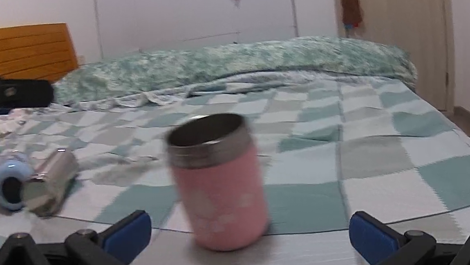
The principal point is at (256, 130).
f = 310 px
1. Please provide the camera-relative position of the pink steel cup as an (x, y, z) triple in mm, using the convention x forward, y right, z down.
[227, -31, 9]
